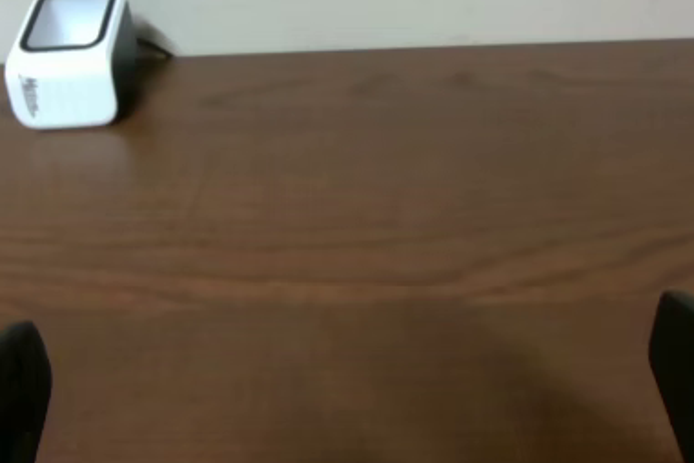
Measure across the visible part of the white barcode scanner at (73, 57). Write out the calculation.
Real size ~ 10.3 cm
Endpoints: (8, 57), (135, 57)
Size in pixels = 135 - 8 = 127 px
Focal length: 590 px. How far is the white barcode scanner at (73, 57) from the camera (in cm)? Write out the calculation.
Depth = focal length * real size / size in pixels = 590 * 10.3 / 127 = 47.9 cm
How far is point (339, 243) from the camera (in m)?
0.357
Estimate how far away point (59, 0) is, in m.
0.524
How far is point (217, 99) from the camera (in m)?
0.528
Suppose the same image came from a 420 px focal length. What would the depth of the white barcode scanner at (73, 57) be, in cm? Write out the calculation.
Depth = focal length * real size / size in pixels = 420 * 10.3 / 127 = 34.1 cm
